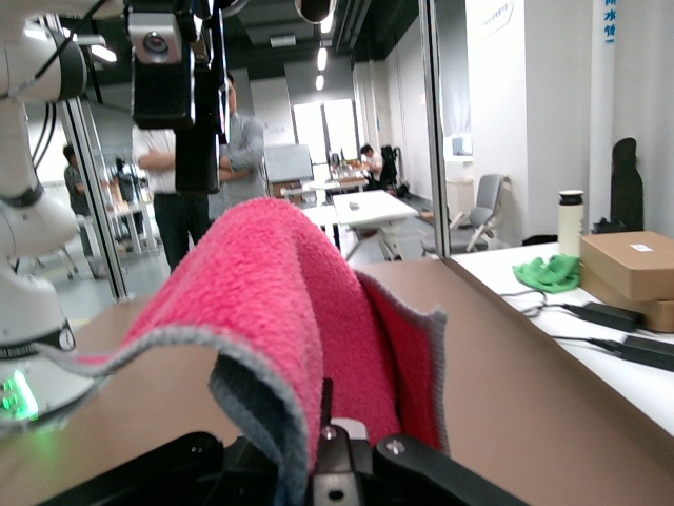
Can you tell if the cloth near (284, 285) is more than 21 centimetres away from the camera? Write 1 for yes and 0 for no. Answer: 0
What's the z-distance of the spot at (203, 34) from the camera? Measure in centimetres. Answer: About 31.4 centimetres
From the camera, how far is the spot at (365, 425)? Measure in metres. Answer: About 0.172 metres
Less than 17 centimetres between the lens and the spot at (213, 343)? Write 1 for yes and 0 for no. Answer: 1
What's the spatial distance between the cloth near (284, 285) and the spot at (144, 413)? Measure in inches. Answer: About 29.2 inches
